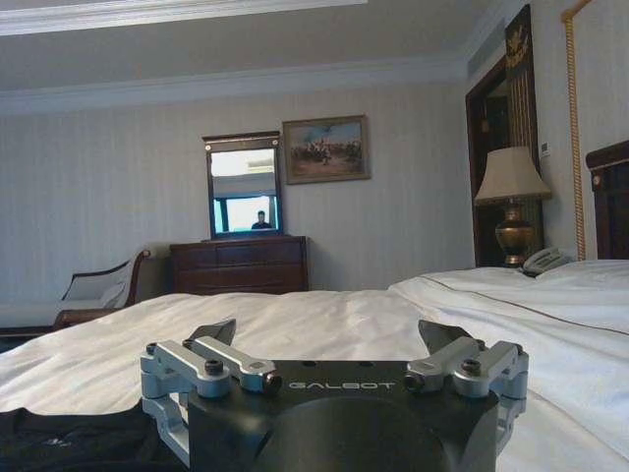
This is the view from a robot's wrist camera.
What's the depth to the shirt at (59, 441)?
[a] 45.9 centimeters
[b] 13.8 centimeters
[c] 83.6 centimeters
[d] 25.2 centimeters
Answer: a
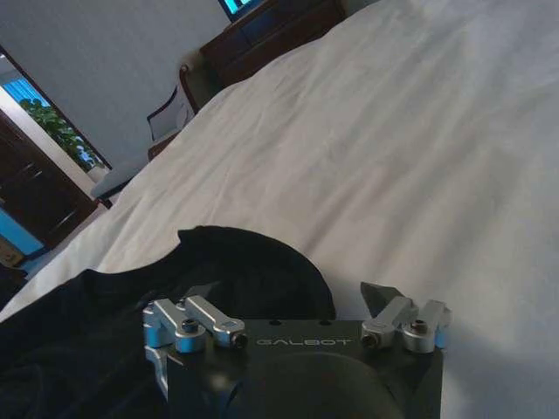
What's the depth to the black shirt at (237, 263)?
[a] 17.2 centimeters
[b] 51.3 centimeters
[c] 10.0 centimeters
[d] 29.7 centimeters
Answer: d
